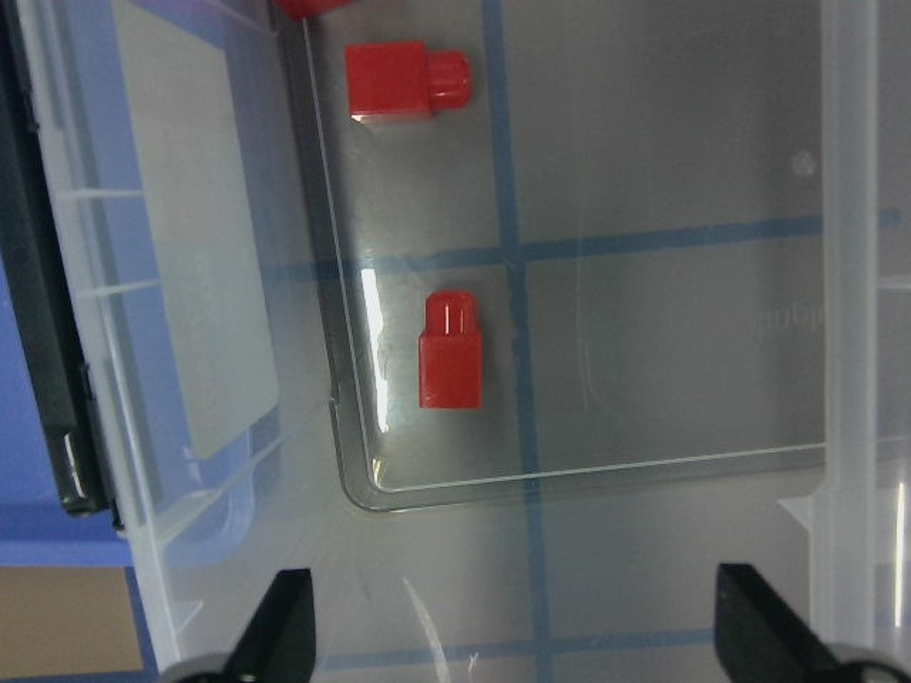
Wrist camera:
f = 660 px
Input: From the fingertips, how far forward (along the gripper axis) is the red block located at (450, 340) in cm? Digits only.
Output: 16.7
Input: can u tell if the red block located at (450, 340) is left or right of gripper
Output: left
